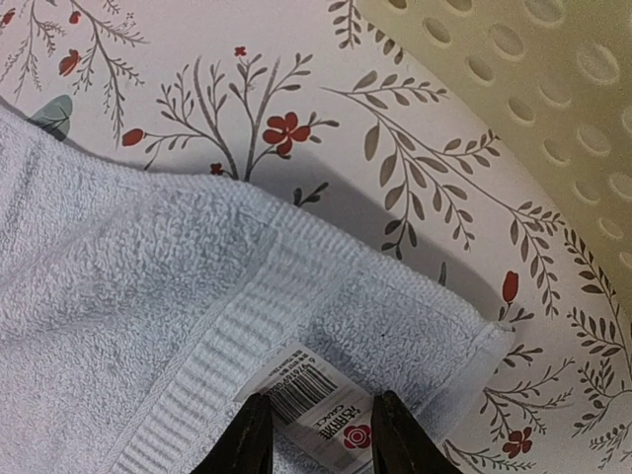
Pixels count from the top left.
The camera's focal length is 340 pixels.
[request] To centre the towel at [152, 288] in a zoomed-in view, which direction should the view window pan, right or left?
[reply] left
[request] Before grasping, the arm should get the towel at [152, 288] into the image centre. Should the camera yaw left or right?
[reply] left
